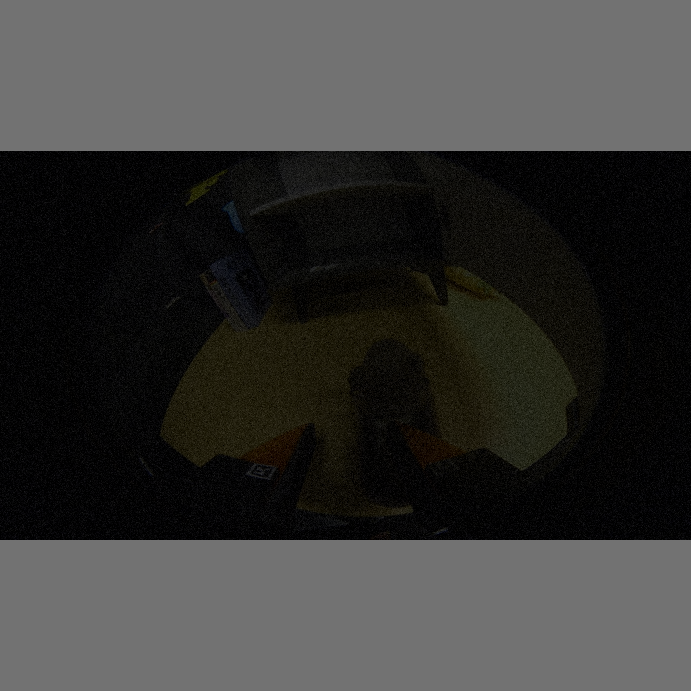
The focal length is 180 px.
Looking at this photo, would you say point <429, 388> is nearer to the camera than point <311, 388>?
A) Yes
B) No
A) Yes
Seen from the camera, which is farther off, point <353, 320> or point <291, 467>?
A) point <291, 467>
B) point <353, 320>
B) point <353, 320>
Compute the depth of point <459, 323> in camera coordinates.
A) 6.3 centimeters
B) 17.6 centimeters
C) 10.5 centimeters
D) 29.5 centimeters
D) 29.5 centimeters
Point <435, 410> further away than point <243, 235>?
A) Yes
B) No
B) No
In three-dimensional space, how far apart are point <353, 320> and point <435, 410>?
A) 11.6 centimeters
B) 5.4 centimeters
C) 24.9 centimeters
C) 24.9 centimeters
